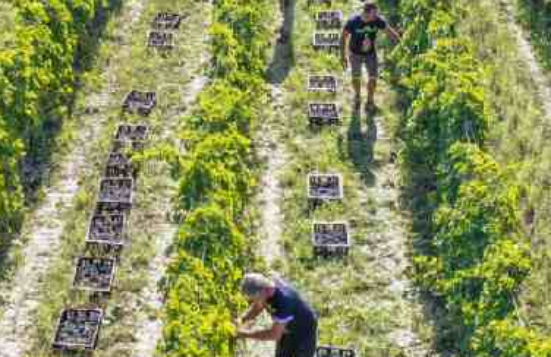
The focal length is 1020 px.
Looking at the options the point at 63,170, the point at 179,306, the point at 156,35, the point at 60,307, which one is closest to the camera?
the point at 179,306

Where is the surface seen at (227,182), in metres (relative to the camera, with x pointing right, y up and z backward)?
(-0.61, -0.04, -13.22)

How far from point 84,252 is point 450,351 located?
16.9ft

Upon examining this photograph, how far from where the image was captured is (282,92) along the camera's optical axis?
59.1 feet

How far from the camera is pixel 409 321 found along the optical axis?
42.9ft

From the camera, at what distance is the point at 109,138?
16635 millimetres

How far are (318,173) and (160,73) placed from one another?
418 cm

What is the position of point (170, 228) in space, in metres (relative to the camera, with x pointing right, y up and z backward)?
(-1.49, -0.71, -14.67)

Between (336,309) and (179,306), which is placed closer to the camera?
(179,306)

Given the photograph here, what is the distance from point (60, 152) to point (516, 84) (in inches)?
316

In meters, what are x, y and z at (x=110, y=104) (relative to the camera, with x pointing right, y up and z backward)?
(-2.82, 1.27, -17.57)

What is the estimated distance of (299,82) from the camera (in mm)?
18221

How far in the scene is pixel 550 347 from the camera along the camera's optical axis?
34.3 ft

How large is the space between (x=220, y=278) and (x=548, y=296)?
445 cm

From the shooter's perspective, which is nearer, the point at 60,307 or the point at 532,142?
the point at 60,307

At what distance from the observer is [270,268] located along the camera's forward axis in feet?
45.5

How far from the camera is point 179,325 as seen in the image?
10.7 metres

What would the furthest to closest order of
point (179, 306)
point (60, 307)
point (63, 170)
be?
point (63, 170)
point (60, 307)
point (179, 306)

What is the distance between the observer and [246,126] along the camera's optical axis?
1533 centimetres

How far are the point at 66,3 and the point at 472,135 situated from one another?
7.86 metres

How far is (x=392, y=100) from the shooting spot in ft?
58.1

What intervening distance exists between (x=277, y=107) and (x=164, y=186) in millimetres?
2965
